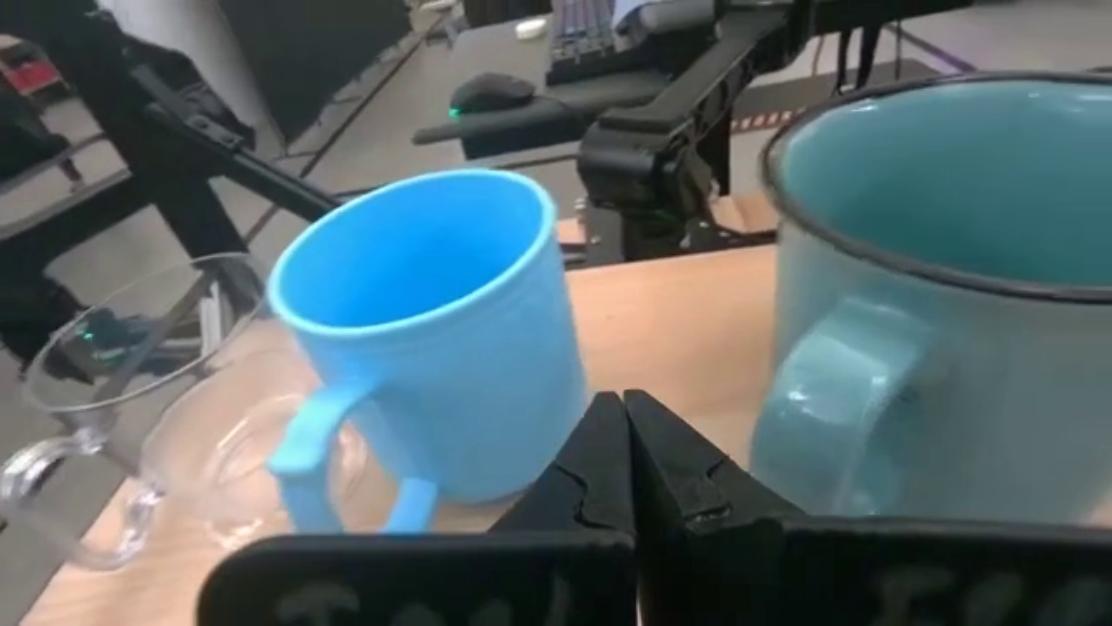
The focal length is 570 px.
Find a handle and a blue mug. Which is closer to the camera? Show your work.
Handle: pixel (852, 364), depth ≈ 12.0 cm
Blue mug: pixel (419, 289), depth ≈ 20.8 cm
Compare the depths: 12.0 < 20.8
Closer: handle
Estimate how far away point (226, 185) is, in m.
0.436
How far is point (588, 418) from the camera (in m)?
0.092
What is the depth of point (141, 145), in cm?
39.8
